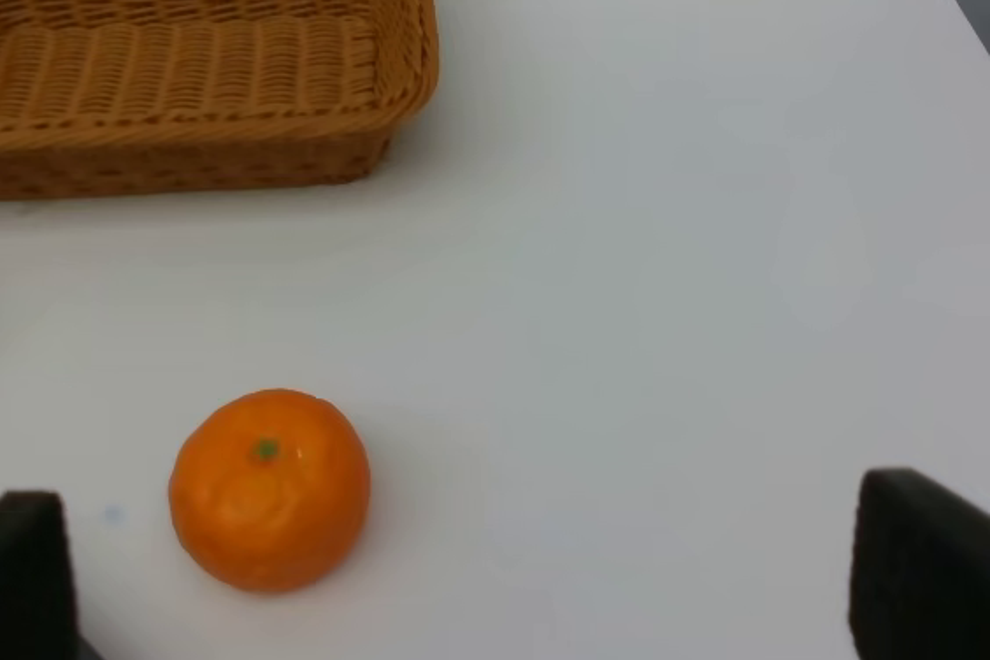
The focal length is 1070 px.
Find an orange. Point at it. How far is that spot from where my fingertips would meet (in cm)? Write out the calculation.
Where the fingertips would meet: pixel (454, 526), depth ≈ 12.0 cm
Orange: pixel (269, 488), depth ≈ 37.1 cm
Ahead = object depth - fingertip depth = 37.1 - 12.0 = 25.1 cm
Right of the fingertips ≈ -5.9 cm
Down from the fingertips ≈ 4.9 cm
Straight-line distance = sqrt(ahead^2 + right^2 + down^2) = sqrt(25.1^2 + (-5.9)^2 + 4.9^2) = 26.2 cm
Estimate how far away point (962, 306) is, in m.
0.481
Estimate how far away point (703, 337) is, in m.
0.474
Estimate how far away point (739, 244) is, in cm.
51.2
